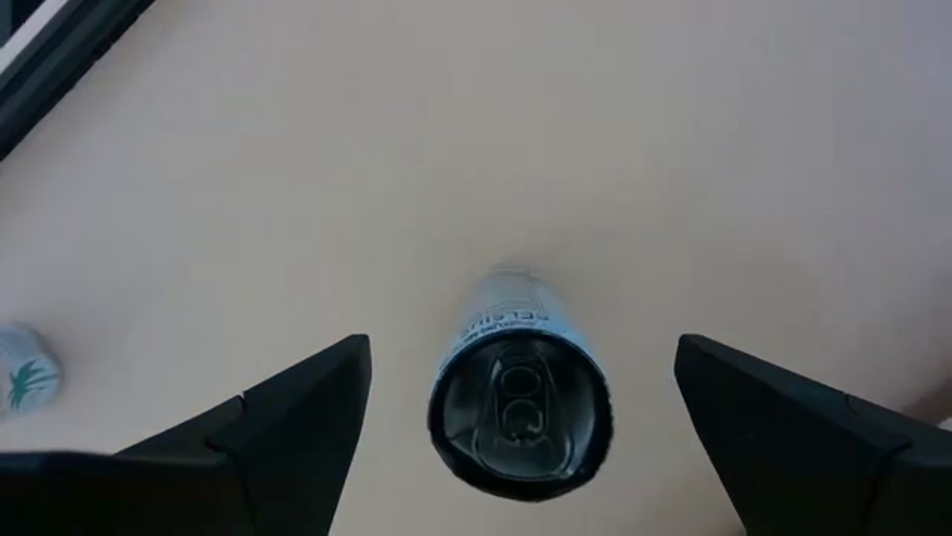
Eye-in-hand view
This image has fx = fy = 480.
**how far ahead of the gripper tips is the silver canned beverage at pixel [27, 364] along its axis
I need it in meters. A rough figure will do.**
0.15 meters.

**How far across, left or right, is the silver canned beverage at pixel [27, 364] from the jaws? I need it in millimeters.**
Left: 283 millimeters.

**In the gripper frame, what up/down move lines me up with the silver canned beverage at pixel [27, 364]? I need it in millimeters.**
Down: 93 millimeters.

